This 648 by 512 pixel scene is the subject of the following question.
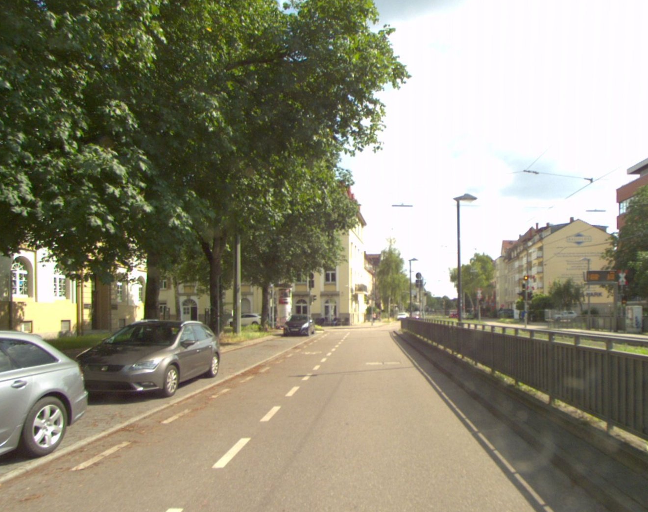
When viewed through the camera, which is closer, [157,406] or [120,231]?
[120,231]

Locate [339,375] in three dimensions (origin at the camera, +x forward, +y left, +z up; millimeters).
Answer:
(11773, -469, -3236)

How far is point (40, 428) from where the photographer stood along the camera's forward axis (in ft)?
16.9

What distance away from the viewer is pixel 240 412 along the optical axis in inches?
305

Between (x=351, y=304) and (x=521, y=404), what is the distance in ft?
159

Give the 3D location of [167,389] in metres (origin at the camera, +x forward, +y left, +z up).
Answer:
(8.57, 2.91, -2.56)

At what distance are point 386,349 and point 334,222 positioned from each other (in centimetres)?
722

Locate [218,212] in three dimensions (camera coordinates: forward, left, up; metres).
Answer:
(16.45, 3.58, 1.44)

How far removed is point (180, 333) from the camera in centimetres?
1002

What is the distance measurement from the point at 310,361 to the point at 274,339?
11552mm

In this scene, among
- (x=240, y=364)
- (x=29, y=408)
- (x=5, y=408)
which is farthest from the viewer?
(x=240, y=364)

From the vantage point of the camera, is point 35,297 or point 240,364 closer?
point 240,364

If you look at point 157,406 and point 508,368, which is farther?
point 157,406

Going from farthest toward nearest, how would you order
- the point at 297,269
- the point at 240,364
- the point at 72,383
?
the point at 297,269, the point at 240,364, the point at 72,383

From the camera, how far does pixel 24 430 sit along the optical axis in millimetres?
4960

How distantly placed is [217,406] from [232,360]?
7679 millimetres

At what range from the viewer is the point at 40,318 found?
28356 millimetres

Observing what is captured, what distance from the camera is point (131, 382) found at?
316 inches

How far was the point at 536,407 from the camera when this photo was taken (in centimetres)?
580

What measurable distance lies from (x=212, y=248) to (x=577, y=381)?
22.1 metres

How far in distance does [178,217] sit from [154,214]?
687mm

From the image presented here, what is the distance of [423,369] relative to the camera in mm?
12333

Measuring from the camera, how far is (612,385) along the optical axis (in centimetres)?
388
